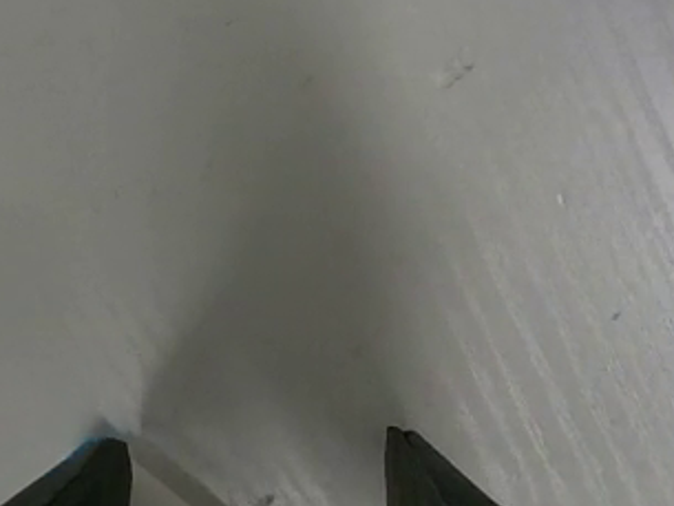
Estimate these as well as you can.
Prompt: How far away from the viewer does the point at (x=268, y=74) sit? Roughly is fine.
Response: ~14 cm.

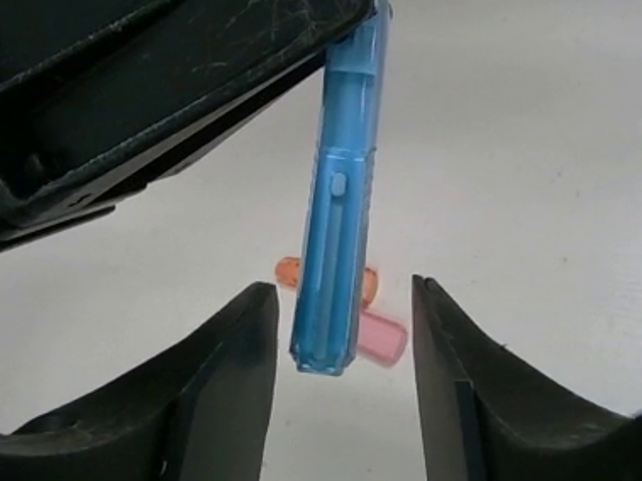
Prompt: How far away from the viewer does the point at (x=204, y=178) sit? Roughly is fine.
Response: ~60 cm.

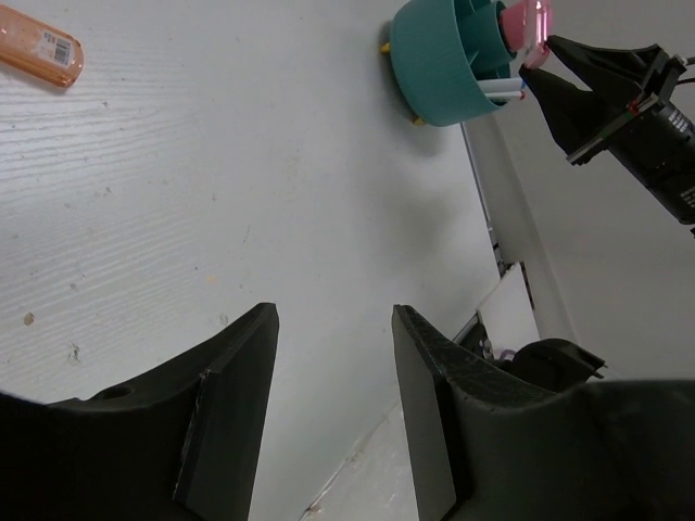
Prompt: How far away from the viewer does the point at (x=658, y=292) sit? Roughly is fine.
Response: ~63 cm.

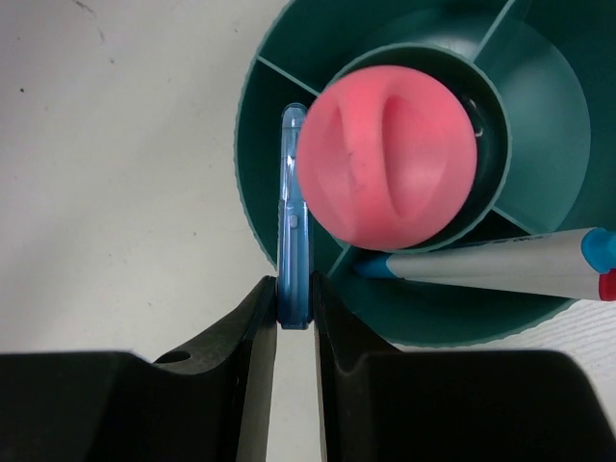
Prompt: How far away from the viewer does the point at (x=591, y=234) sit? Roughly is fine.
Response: ~10 cm.

